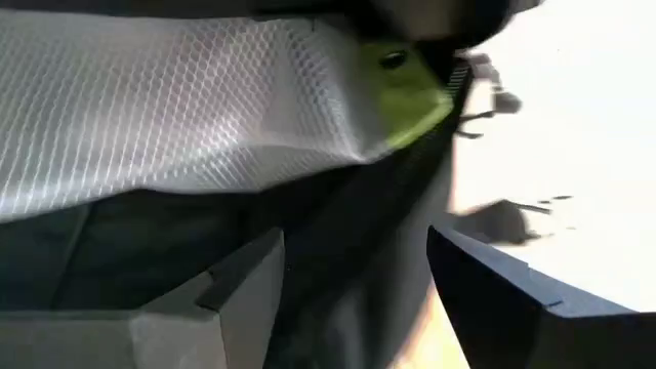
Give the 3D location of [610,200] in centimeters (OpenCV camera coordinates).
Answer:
(17.9, 0.9, 20.8)

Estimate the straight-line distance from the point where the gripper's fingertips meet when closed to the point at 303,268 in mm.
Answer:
61

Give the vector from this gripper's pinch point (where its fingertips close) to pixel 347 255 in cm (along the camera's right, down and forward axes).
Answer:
(-0.1, 1.6, 5.5)

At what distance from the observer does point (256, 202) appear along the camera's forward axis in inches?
7.18

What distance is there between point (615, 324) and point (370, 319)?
121 mm

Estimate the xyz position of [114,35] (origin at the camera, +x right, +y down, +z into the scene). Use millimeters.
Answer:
(-105, -74, 161)

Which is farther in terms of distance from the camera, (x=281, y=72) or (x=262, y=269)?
(x=281, y=72)

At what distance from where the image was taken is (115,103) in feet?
0.52

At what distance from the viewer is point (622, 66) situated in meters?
0.27

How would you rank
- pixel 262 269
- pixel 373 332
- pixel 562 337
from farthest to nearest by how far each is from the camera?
1. pixel 373 332
2. pixel 262 269
3. pixel 562 337

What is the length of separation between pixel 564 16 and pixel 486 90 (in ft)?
0.43

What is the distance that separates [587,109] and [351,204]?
0.20m

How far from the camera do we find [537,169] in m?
0.21

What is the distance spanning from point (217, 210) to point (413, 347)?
12.2 centimetres

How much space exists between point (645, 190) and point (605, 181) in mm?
27

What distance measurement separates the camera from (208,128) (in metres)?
0.17

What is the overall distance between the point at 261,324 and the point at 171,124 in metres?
0.12

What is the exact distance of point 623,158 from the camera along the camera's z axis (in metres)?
0.22

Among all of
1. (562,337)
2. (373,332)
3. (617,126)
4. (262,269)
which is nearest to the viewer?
(562,337)

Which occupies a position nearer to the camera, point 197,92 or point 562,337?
point 562,337

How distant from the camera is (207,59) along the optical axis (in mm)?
170

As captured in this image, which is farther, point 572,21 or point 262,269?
point 572,21

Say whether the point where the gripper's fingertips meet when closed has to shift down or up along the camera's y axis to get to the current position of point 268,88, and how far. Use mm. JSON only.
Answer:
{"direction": "up", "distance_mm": 71}

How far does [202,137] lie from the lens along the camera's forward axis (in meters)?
0.17

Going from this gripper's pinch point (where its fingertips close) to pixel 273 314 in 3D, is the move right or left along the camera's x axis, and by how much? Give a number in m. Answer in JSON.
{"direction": "left", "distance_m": 0.026}

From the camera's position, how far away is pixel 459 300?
85 millimetres

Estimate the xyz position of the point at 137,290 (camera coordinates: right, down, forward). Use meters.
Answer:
(-0.091, 0.050, 0.158)
